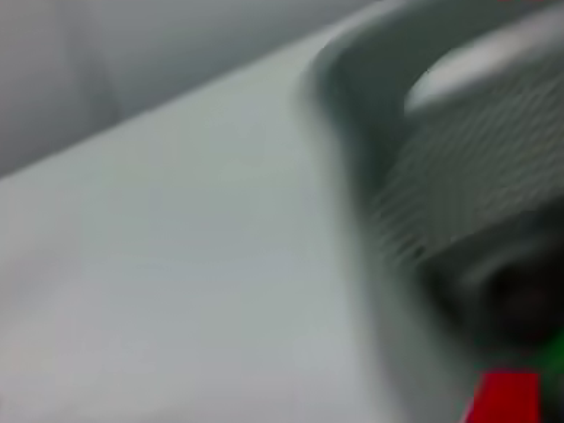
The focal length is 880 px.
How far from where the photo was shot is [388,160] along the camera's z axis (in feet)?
1.598

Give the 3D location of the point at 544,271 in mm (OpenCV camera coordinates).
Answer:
(154, 35, 529)

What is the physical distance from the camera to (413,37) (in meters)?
0.431

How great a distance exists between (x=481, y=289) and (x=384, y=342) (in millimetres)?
66

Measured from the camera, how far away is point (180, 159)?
68.8cm

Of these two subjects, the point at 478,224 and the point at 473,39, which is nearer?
the point at 473,39

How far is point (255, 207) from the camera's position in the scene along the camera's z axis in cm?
63.3

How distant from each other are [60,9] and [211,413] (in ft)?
1.277

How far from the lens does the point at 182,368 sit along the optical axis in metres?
0.549

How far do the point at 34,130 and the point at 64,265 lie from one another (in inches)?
8.33

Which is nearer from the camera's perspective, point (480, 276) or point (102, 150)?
point (480, 276)

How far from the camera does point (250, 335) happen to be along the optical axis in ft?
1.823

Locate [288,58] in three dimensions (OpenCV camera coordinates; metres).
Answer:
(0.006, -0.131, 0.751)

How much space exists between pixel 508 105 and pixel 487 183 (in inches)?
2.13

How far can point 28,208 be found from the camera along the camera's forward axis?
68.5 centimetres

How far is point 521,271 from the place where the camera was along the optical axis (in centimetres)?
53.4

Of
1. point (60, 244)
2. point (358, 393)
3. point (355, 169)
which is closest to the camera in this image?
point (355, 169)

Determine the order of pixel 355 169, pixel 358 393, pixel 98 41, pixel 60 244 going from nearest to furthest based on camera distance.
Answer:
pixel 355 169, pixel 358 393, pixel 60 244, pixel 98 41

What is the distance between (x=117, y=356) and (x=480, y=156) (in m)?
0.258

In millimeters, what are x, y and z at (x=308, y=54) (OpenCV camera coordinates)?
(23, -134, 747)

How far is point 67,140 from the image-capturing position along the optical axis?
814 millimetres

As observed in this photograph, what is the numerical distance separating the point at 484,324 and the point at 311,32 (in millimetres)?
383
